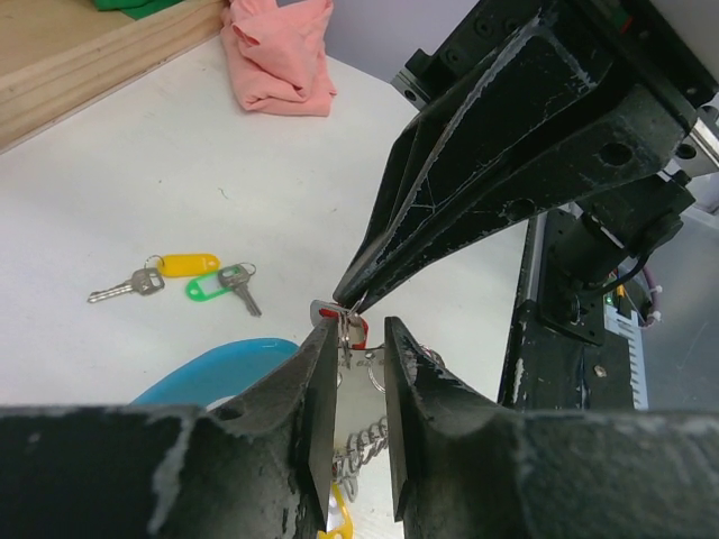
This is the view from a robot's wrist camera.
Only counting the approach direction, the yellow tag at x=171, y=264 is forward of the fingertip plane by one hundred forty-nine millimetres.
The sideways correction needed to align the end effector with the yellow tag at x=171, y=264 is one hundred fifty-four millimetres to the left.
